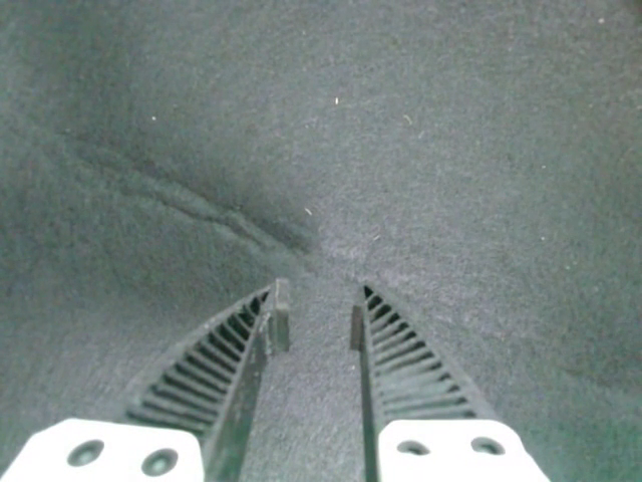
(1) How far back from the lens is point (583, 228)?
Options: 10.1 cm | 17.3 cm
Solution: 17.3 cm
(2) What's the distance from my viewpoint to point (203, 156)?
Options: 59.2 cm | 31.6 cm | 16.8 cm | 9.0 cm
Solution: 16.8 cm
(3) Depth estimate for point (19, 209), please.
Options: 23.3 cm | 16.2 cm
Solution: 16.2 cm
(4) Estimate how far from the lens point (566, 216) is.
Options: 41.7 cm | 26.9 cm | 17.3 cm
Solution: 17.3 cm
